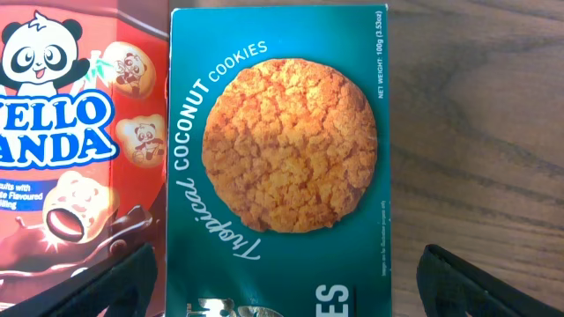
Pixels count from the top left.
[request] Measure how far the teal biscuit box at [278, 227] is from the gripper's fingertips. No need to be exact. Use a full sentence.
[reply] Measured from the fingertips, the teal biscuit box at [278, 227] is 0.01 m away.
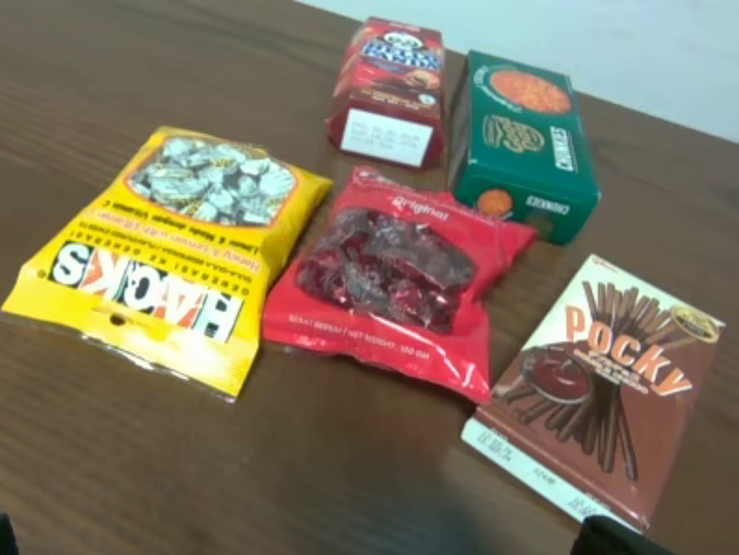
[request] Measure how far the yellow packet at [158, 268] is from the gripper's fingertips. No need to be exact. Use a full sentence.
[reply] Measured from the fingertips, the yellow packet at [158, 268] is 0.20 m away.
